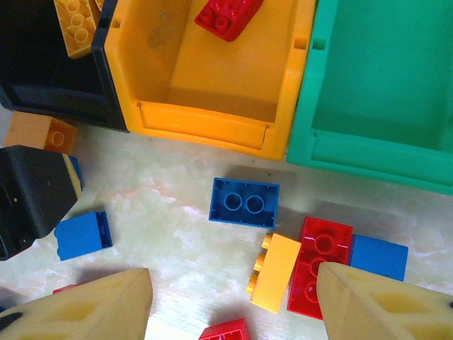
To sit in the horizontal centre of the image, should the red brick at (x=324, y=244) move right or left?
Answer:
left
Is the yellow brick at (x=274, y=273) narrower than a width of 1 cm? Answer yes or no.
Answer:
no
